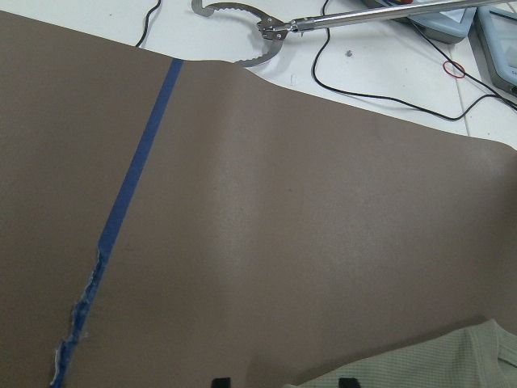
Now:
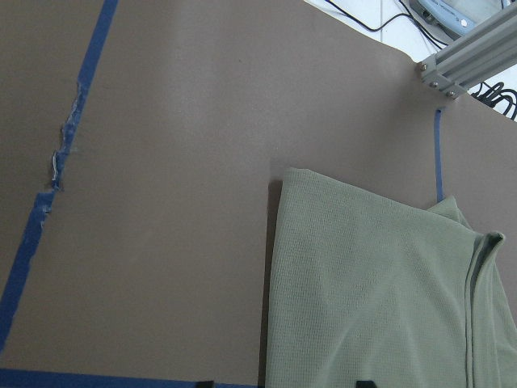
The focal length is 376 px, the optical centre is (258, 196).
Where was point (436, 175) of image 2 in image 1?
out of view
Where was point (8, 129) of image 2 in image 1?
[11, 319]
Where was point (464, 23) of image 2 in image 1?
out of view
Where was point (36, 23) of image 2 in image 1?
[60, 189]
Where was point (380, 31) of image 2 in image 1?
[464, 118]
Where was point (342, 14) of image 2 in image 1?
[412, 109]
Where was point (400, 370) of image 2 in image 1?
out of view
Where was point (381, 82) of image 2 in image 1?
[478, 184]
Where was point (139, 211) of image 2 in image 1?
out of view
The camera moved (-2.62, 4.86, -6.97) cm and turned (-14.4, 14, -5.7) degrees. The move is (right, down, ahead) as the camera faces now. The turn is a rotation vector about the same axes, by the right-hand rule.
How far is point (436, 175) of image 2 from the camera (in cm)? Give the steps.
Match in image 1: out of view, so can't triangulate
Depth ≈ 45.8 cm
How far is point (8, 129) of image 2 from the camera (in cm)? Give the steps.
Match in image 1: (11, 319)
Lens distortion: small
With the camera's turn undone = (11, 319) rotated by (14.4, -14, 5.7) degrees = (-141, 202)
Parallax in x = -141 − 8 = -149 px
Pixels from centre = -141 − 258 = -399 px
Depth = (focal length × move right − pixels from centre × move ahead) / parallax = (376 × (-2.62) − (-399) × (-6.97)) / (-149) = (-985.12 − 2781.03) / (-149) = -3766.15 / (-149) = 25.3 cm
